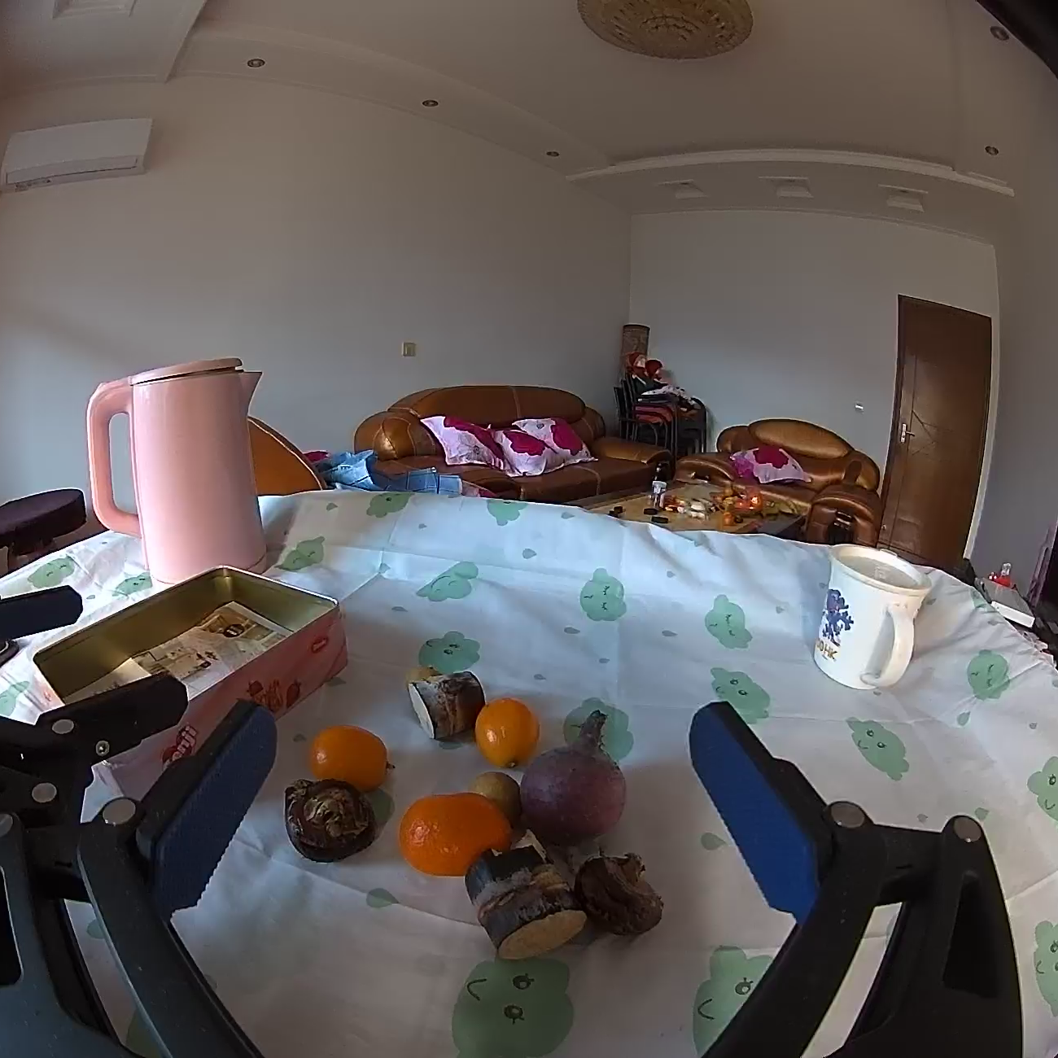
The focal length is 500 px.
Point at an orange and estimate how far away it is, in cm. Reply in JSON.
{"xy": [446, 832], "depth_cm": 17.9}
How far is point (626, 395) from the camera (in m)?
4.08
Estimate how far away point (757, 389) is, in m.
3.65
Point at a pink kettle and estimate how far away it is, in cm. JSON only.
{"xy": [193, 475], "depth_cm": 41.2}
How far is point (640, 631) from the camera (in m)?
0.41
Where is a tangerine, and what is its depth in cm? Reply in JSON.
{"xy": [505, 725], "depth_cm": 25.6}
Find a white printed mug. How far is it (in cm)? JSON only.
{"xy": [876, 589], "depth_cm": 28.5}
